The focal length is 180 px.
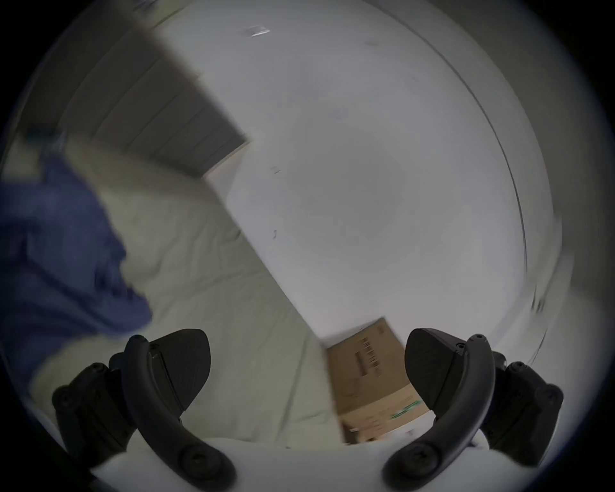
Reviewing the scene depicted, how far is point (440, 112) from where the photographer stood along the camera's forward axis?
989 mm

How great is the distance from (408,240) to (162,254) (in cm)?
131.1

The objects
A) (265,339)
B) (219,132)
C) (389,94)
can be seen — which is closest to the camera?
(265,339)

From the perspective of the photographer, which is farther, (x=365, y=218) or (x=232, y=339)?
(x=365, y=218)

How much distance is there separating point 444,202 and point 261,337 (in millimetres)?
1461

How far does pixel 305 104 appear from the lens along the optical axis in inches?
37.76

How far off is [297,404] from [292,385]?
0.079m

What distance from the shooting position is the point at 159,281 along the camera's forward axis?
0.326 metres

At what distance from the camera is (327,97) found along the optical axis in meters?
0.954

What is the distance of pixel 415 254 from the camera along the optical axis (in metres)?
1.150

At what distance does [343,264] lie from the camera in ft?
3.748

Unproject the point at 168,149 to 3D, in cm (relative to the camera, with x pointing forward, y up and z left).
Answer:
(53.9, 40.4, 57.7)

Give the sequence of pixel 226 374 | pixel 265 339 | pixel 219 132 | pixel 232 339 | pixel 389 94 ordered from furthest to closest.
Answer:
pixel 389 94 → pixel 219 132 → pixel 265 339 → pixel 232 339 → pixel 226 374

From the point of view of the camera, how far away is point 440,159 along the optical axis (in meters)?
1.048

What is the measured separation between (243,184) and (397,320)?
4.784 ft

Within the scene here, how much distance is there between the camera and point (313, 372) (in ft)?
2.627

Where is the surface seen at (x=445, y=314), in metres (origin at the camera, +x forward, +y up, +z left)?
(1.234, -0.592, -1.204)

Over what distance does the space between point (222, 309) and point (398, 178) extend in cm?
122.3

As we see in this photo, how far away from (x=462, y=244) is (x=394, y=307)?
78.4 centimetres

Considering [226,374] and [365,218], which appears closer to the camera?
[226,374]

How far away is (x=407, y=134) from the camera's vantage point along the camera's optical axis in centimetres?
101.3

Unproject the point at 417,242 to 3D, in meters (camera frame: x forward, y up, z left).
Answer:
(1.138, 0.028, -0.770)

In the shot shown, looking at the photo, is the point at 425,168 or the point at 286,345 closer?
the point at 286,345
